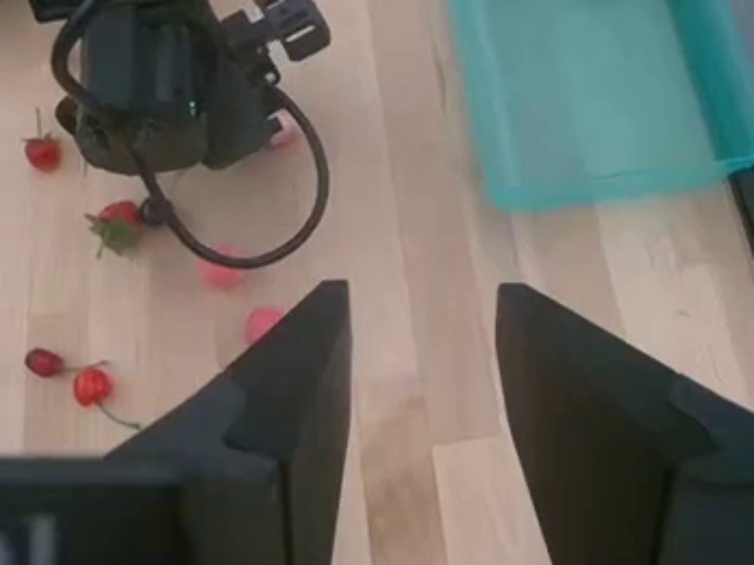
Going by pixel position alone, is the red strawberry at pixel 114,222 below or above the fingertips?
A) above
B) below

A) above

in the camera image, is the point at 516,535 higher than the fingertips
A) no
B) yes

A) no

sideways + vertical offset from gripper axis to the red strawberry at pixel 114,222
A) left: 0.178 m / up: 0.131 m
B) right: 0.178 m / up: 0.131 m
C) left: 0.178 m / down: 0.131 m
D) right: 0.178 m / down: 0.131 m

C) left: 0.178 m / down: 0.131 m

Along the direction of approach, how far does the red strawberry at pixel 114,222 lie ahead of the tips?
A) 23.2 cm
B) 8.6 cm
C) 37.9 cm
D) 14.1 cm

C) 37.9 cm

